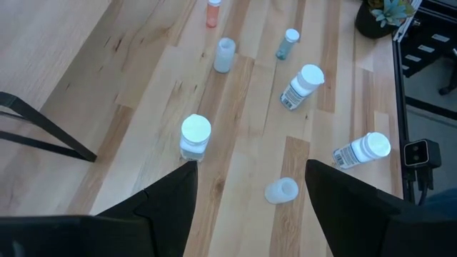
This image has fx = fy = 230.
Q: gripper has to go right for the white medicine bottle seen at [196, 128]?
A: no
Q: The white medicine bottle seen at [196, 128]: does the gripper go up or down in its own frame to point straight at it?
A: down
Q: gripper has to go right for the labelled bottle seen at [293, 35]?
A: yes
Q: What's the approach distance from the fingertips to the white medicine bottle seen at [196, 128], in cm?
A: 18.9 cm
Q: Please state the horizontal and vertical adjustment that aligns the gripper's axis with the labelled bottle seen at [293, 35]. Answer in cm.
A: 10.5 cm right; 7.7 cm up
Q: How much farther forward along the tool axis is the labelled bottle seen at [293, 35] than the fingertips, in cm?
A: 36.9 cm
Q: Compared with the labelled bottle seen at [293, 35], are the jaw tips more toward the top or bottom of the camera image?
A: bottom
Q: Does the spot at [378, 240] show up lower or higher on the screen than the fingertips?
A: lower
